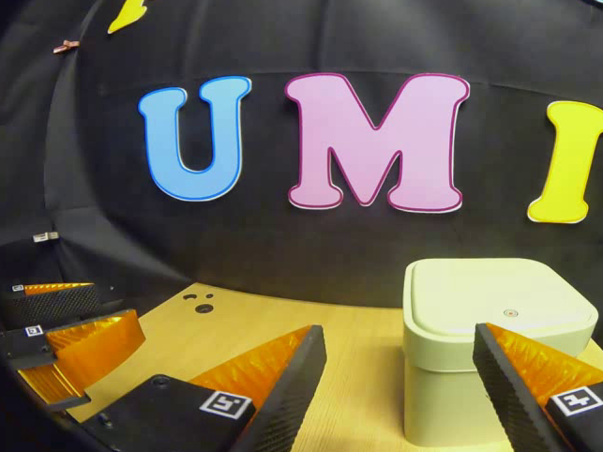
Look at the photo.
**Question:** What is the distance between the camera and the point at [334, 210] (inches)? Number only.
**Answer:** 24.8

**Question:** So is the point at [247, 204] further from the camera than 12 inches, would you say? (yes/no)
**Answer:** Yes

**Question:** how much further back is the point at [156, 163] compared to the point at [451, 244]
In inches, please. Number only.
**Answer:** 3.9

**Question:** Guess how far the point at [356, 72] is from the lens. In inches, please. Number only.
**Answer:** 19.2

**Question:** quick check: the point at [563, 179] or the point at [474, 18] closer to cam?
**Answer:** point at [474, 18]

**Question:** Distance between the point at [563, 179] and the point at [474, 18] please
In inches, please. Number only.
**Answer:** 16.5

